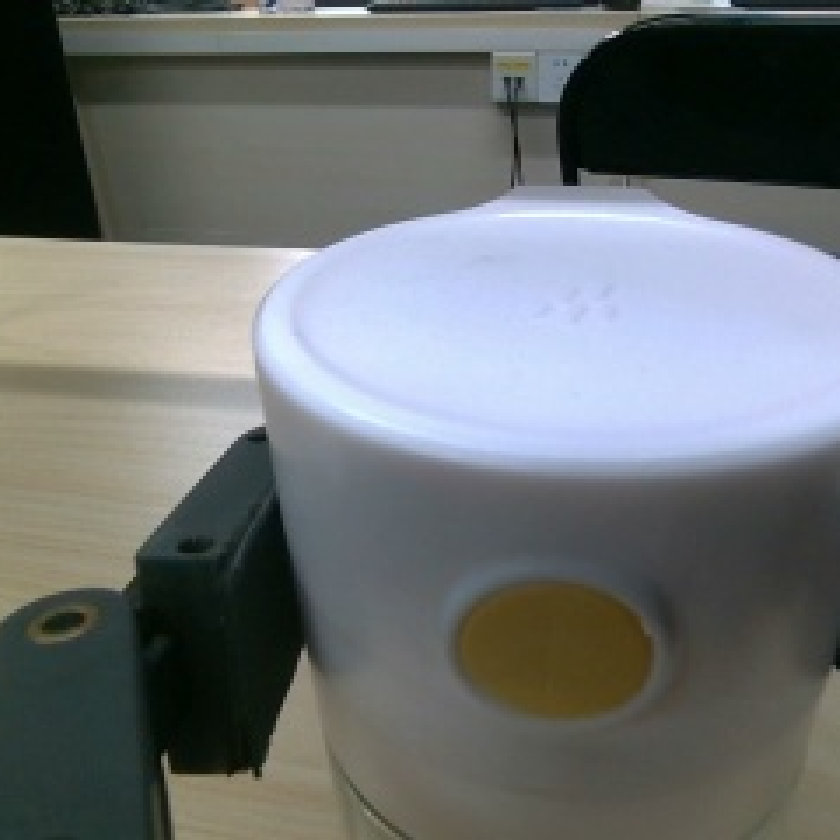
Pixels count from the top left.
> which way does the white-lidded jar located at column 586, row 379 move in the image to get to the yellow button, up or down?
down
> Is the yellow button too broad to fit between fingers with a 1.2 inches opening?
no
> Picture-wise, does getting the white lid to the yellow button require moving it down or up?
down
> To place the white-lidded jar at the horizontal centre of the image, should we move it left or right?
left
